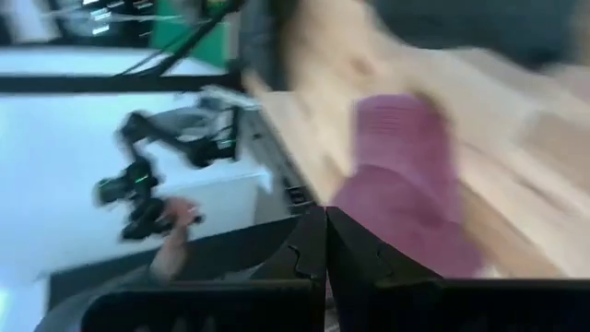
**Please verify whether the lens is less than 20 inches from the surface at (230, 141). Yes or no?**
No

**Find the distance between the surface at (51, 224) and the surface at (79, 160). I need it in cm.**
~57.8 centimeters

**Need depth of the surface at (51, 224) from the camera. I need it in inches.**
~94.3 inches

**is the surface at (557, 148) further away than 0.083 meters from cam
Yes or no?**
Yes

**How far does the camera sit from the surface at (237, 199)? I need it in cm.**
~352.9 centimeters

